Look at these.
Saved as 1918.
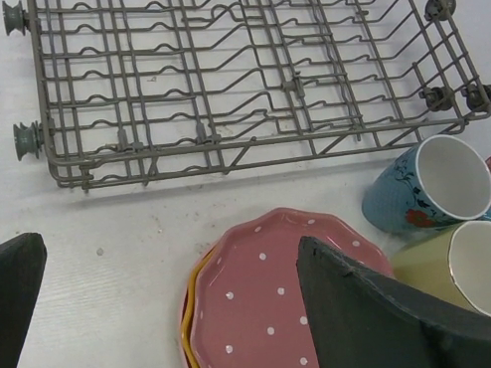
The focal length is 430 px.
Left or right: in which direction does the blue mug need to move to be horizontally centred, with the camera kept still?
Left.

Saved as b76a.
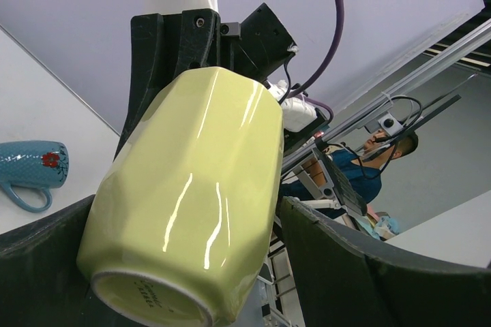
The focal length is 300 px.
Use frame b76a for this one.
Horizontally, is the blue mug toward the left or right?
Left.

